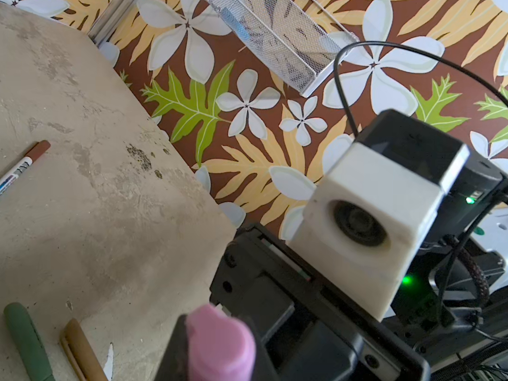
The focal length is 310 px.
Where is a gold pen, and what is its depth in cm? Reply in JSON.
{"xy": [77, 348], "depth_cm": 25.5}
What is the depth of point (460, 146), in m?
0.10
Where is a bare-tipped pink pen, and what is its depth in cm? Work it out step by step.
Pixel: (219, 334)
Endpoints: (188, 373), (251, 370)
Size in pixels = sqrt((251 - 188)^2 + (373 - 370)^2) = 63 px
Real size: about 1.1 cm
Depth = focal length * real size / size in pixels = 310 * 1.1 / 63 = 5.4 cm
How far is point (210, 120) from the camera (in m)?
0.74
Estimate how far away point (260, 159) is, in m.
0.71
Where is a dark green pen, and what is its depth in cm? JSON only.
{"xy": [21, 327], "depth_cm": 23.2}
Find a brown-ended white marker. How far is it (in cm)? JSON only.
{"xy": [43, 145], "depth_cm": 37.0}
